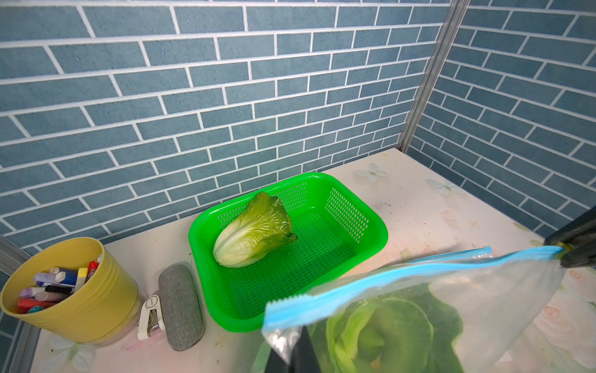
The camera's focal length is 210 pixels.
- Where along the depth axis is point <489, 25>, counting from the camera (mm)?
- 568mm
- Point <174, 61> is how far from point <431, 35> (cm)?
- 72.6cm
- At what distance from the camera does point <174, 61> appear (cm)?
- 38.5cm
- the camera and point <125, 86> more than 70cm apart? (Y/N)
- N
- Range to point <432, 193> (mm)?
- 688mm
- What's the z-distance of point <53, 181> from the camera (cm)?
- 40.2cm
